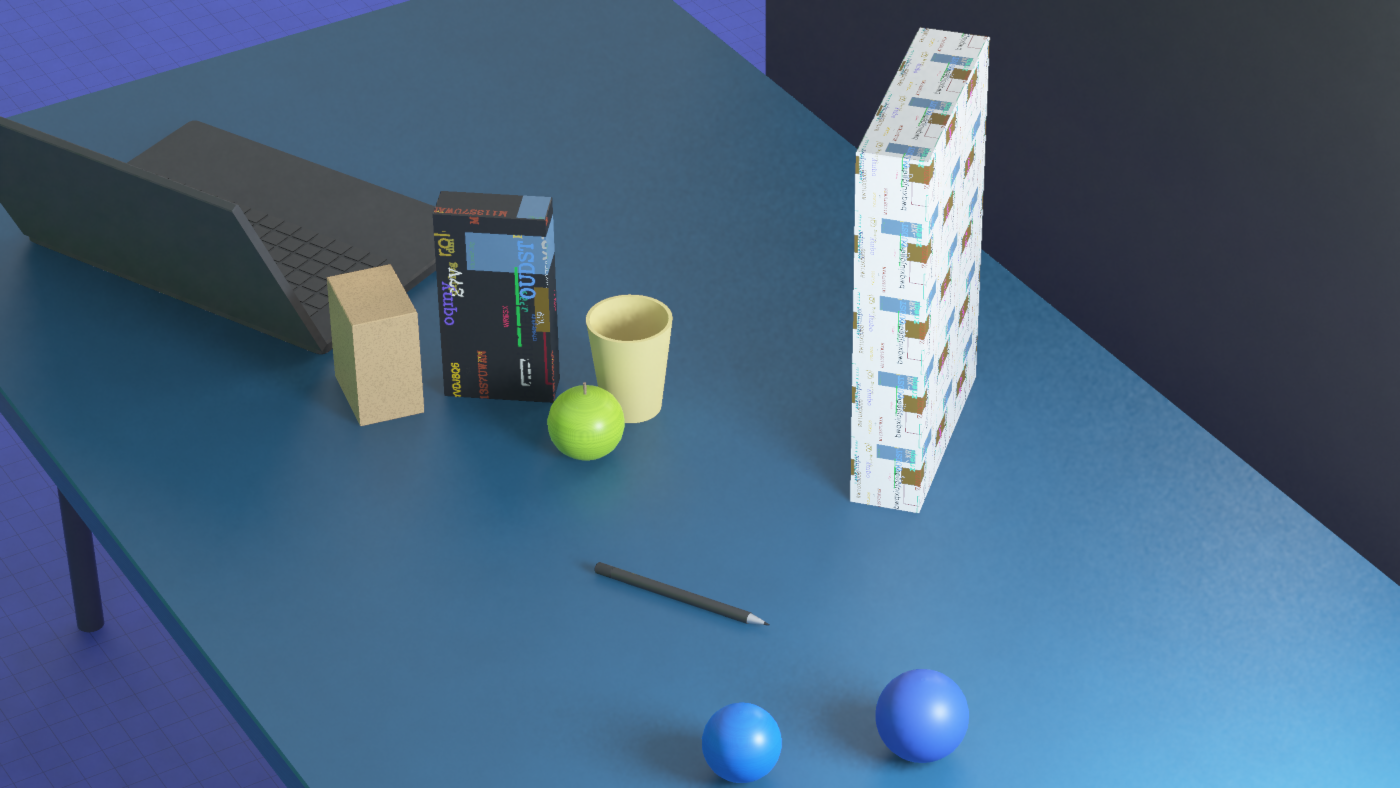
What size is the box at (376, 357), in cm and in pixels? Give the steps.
Actual span ≈ 12.4 cm
Opposite edges: (369, 269), (382, 421)
Apparent span = √((382 − 369)² + (421 − 269)²) = 153 px
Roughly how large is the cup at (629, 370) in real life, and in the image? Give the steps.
Actual span ≈ 10.3 cm
Opposite edges: (629, 295), (629, 422)
Apparent span = 422 − 295 = 127 px
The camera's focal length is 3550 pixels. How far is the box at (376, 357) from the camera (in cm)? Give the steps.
Depth = focal length × actual span ÷ apparent span = 3550 × 12.4 ÷ 153 = 287.7 cm
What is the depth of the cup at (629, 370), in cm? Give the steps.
Depth = focal length × actual span ÷ apparent span = 3550 × 10.3 ÷ 127 = 287.9 cm
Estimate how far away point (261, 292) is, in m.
2.92
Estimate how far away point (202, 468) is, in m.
2.85
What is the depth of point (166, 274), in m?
3.01
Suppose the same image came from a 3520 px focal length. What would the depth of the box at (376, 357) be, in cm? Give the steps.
Depth = focal length × actual span ÷ apparent span = 3520 × 12.4 ÷ 153 = 285.3 cm
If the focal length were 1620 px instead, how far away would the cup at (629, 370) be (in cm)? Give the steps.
Depth = focal length × actual span ÷ apparent span = 1620 × 10.3 ÷ 127 = 131.4 cm
